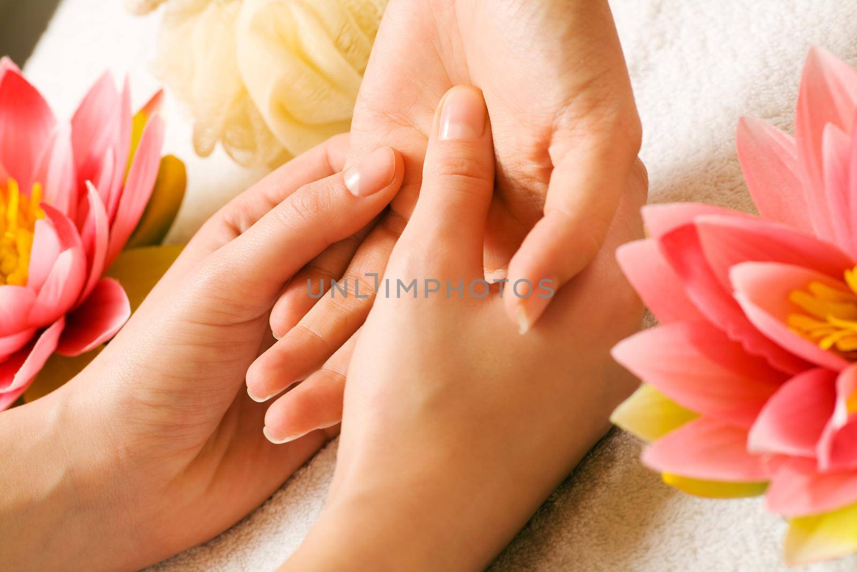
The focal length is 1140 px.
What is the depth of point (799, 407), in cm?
31.5
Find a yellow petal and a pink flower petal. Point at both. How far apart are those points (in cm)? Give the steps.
Yellow petal: at (714, 487), depth ≈ 32.9 cm
Pink flower petal: at (700, 370), depth ≈ 32.7 cm
Gap in the image plane ≈ 3.4 cm
Depth gap = 32.9 - 32.7 = 0.2 cm
Distance = √(gap in the image plane² + depth gap²) = √(3.4² + 0.2²) = 3.4 cm
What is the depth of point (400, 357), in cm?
42.8
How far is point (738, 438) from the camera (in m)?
0.323
